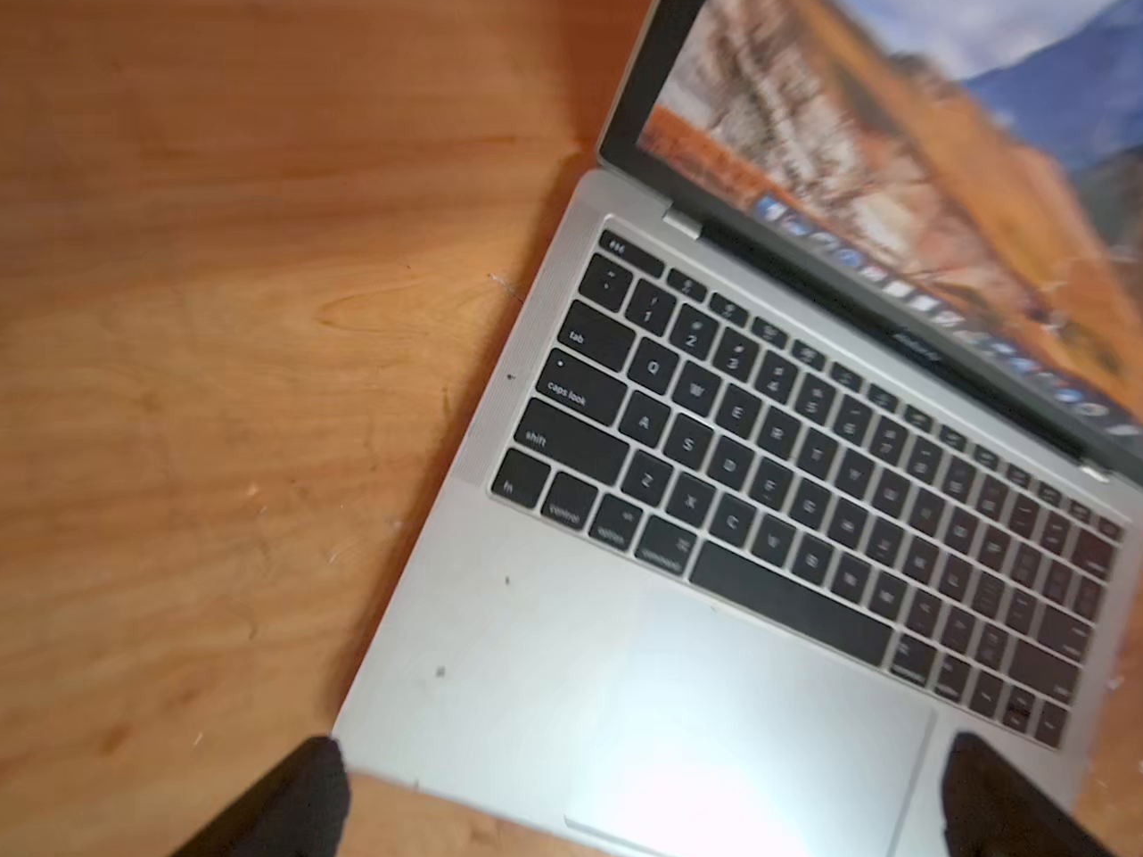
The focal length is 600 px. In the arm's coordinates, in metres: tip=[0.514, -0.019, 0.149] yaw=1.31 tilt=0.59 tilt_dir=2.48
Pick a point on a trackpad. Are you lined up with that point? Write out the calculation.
Trackpad: at (759, 743)
Spot straight below the gripper: (547, 600)
Error right in the picture ~ 0.083 m
Error up in the picture ~ -0.056 m
Picture right, in the arm's axes = (cos(yaw), sin(yaw)) = (cos(1.31), sin(1.31)) = (0.258, 0.966)
Picture up, in the arm's axes = (-sin(yaw), cos(yaw)) = (-0.966, 0.258)
Move = error right * picture right + error up * picture up = 0.083 * (0.258, 0.966) + (-0.056) * (-0.966, 0.258) = (0.076, 0.066) m
Target = tip + move = (0.514, -0.019) + (0.076, 0.066) = (0.590, 0.047) m
Length of the move = sqrt(0.076**2 + 0.066**2) = 0.101 m
Lined up (within 0.02 m)? 0.101 >= 0.02, so no
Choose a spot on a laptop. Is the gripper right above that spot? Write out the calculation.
Laptop: at (1014, 245)
Spot straight below the gripper: (547, 600)
Error right in the picture ~ 0.132 m
Error up in the picture ~ 0.108 m
Picture right, in the arm's axes = (cos(yaw), sin(yaw)) = (cos(1.31), sin(1.31)) = (0.258, 0.966)
Picture up, in the arm's axes = (-sin(yaw), cos(yaw)) = (-0.966, 0.258)
Move = error right * picture right + error up * picture up = 0.132 * (0.258, 0.966) + 0.108 * (-0.966, 0.258) = (-0.070, 0.155) m
Target = tip + move = (0.514, -0.019) + (-0.070, 0.155) = (0.444, 0.136) m
Length of the move = sqrt((-0.070)**2 + 0.155**2) = 0.170 m
Lined up (within 0.02 m)? 0.170 >= 0.02, so no
